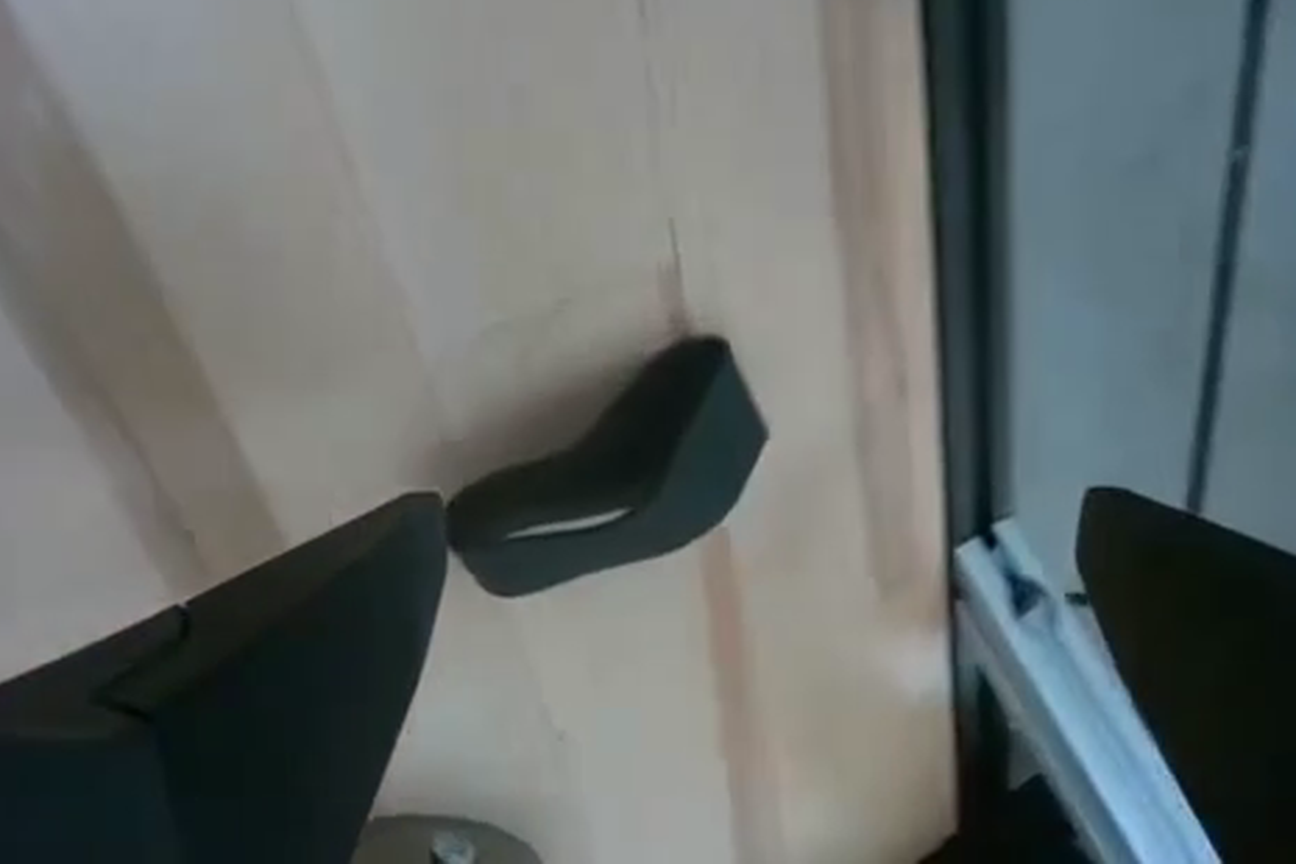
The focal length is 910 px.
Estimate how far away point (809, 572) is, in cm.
20.1
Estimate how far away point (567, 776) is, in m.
0.184
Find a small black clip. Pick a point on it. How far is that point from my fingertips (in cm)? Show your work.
Where the fingertips would meet: pixel (775, 529), depth ≈ 11.0 cm
Small black clip: pixel (611, 466), depth ≈ 14.9 cm
Ahead = object depth - fingertip depth = 14.9 - 11.0 = 3.9 cm
Right of the fingertips ≈ -2.3 cm
Down from the fingertips ≈ -0.3 cm
Total distance = sqrt(ahead^2 + right^2 + down^2) = sqrt(3.9^2 + (-2.3)^2 + (-0.3)^2) = 4.5 cm
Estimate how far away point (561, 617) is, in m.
0.168
